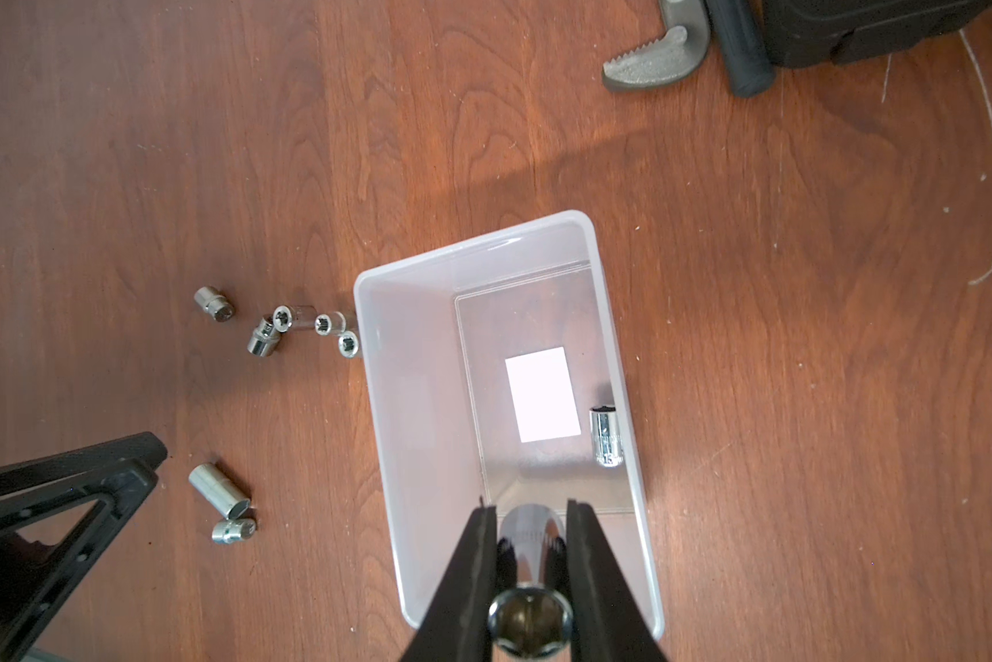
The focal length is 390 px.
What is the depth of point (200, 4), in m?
0.313
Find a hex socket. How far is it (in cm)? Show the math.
Location: (209, 480)
Endpoints: (196, 467), (242, 513)
Span in pixels = √((242 − 196)² + (513 − 467)²) = 65 px
Physical span ≈ 4.9 cm
Depth = focal length × physical span ÷ span in pixels = 390 × 4.9 ÷ 65 = 29.4 cm
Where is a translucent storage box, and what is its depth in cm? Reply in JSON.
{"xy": [496, 298], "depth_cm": 22.5}
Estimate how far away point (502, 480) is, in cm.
22.6
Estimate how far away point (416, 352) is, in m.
0.200
